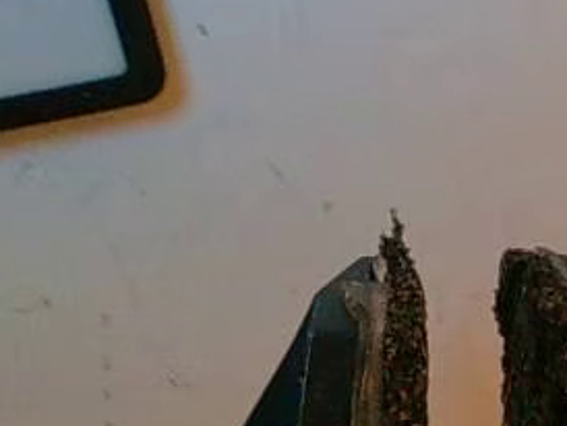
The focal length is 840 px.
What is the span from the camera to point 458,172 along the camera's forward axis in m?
0.213

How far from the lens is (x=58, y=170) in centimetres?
21.2

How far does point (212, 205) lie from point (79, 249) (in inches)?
1.41

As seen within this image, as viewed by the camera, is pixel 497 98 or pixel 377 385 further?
pixel 497 98

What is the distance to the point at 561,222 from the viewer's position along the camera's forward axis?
0.220 metres

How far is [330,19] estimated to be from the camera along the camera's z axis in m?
0.195

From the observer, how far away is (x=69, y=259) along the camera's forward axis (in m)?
0.223

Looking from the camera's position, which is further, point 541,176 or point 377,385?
point 541,176

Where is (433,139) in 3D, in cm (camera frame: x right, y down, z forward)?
(3.8, -1.9, 20.9)

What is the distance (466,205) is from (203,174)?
0.224ft

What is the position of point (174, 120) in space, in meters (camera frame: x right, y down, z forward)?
(-0.026, -0.022, 0.206)

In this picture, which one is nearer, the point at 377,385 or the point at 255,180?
the point at 377,385

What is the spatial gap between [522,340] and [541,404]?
11 mm

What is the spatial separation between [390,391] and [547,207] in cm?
15.3

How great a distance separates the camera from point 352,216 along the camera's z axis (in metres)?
0.218

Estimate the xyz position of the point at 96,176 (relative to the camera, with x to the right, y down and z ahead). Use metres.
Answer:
(-0.045, -0.009, 0.213)

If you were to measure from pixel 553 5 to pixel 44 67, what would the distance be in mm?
119

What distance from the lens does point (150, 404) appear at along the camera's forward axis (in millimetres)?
244

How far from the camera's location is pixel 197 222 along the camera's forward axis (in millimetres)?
219

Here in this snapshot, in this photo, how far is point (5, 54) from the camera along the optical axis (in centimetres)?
19.4
